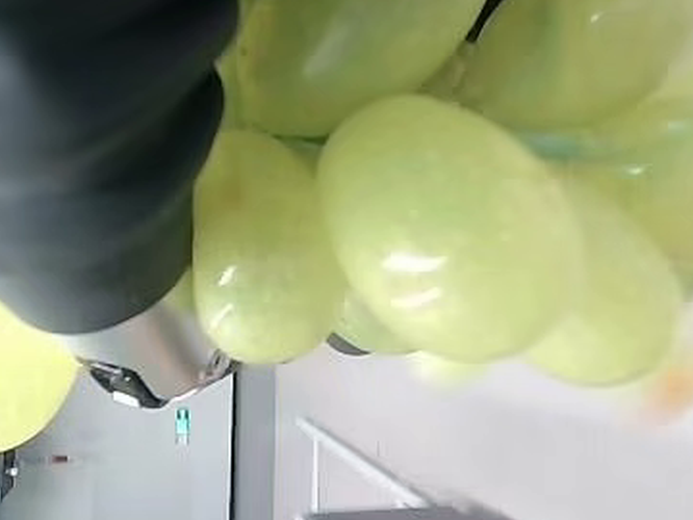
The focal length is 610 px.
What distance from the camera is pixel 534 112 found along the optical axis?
0.304 ft

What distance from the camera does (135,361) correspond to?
0.081 m

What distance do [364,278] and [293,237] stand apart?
0.011 metres

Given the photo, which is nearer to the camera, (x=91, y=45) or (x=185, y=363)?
(x=91, y=45)

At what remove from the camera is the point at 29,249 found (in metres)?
0.058

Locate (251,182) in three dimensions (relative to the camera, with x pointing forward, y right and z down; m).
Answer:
(0.079, -0.012, -0.010)

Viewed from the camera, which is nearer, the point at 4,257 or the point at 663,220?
the point at 4,257

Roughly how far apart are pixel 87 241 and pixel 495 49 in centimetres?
6.5

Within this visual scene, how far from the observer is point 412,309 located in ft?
0.224

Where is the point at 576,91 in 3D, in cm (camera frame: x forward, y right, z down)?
(9.0, 3.1, -2.3)

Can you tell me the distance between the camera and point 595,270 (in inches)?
3.02

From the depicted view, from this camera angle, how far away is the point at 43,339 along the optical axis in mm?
92

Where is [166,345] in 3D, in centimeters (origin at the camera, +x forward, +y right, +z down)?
(8.1, -2.5, 1.2)

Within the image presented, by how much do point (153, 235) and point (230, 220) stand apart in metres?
0.014

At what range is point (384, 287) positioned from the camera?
6.9 cm

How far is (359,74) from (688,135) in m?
0.045

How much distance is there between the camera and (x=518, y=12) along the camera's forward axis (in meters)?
0.093

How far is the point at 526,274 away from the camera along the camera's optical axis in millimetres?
66

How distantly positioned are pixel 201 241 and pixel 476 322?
35 millimetres
